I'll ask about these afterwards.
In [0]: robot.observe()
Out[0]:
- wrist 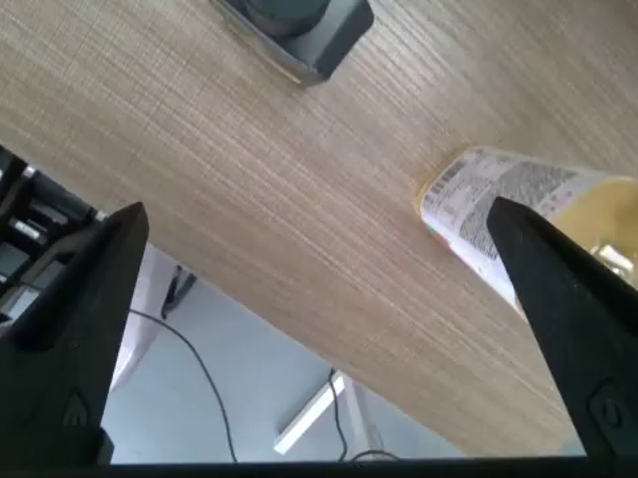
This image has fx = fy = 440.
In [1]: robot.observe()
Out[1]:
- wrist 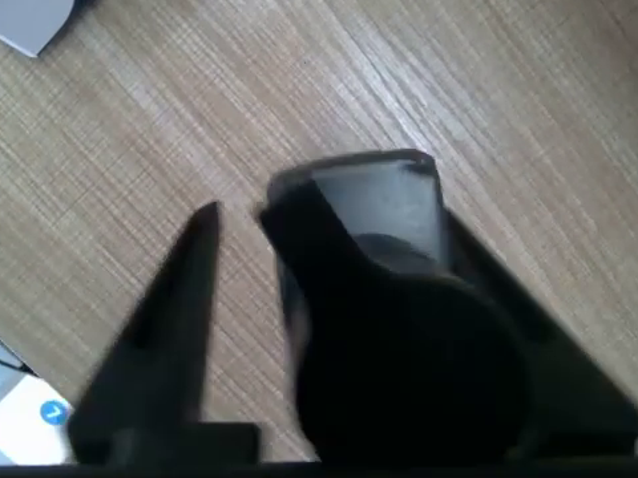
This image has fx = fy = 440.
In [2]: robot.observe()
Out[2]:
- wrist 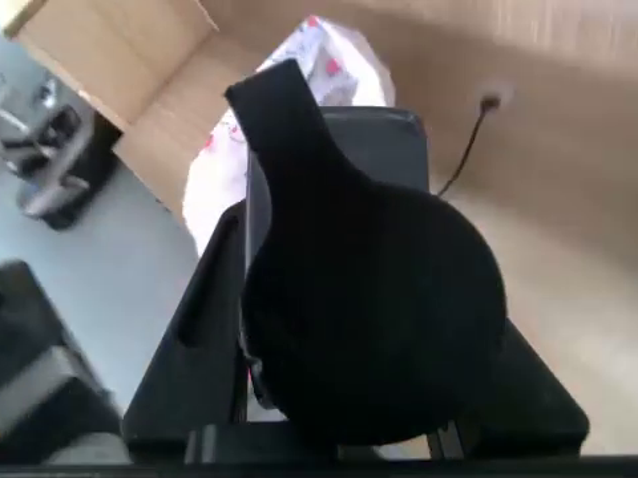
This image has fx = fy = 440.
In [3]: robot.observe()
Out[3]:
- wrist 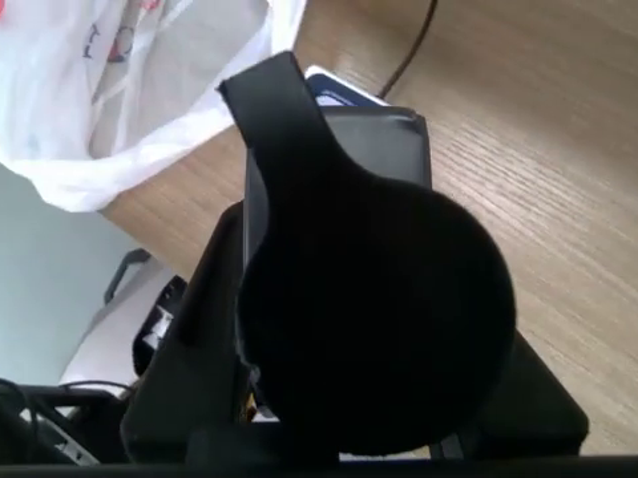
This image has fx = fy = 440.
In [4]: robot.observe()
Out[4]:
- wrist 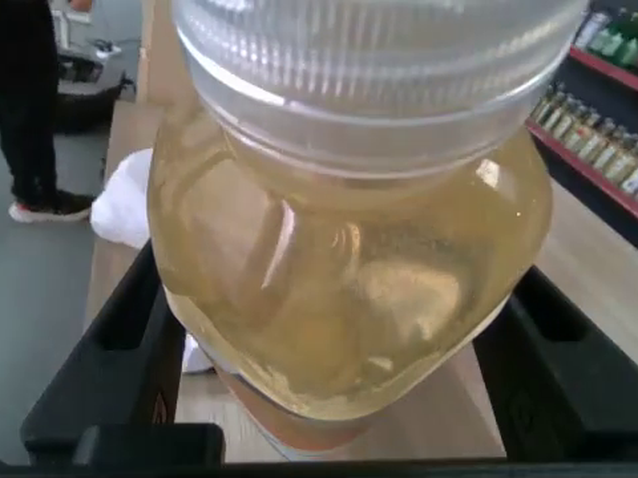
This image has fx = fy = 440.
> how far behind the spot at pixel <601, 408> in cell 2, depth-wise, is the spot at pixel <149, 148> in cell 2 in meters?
0.365 m
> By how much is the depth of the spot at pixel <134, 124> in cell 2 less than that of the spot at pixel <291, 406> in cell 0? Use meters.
0.356 m
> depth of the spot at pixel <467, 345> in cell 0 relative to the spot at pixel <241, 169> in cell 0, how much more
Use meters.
0.064 m
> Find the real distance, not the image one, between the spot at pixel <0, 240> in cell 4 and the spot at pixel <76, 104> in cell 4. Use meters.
0.811 m
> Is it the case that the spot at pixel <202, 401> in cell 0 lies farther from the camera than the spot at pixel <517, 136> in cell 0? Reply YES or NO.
YES
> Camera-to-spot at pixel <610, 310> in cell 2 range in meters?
0.450 m
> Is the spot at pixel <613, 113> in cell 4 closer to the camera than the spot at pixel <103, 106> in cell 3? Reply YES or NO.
NO
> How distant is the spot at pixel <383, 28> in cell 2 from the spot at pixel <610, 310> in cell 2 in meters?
0.521 m
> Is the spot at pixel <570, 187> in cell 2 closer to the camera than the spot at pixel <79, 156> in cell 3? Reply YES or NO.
NO
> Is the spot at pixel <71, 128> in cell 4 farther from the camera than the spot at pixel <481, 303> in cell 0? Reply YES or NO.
YES
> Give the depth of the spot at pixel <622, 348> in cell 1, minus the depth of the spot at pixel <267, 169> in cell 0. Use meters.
-0.060 m
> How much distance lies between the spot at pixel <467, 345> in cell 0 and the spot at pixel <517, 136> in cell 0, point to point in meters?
0.155 m
